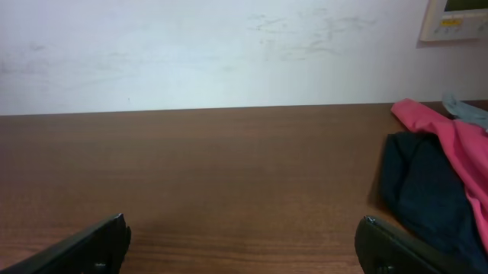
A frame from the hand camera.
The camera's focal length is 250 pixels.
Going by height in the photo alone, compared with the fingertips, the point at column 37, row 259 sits lower.
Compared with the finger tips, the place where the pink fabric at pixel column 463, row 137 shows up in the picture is higher.
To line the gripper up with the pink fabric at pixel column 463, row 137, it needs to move 12.5 inches to the right.
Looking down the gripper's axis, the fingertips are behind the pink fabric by 9.9 inches.
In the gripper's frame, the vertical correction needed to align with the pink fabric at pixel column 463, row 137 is 3.0 inches down.
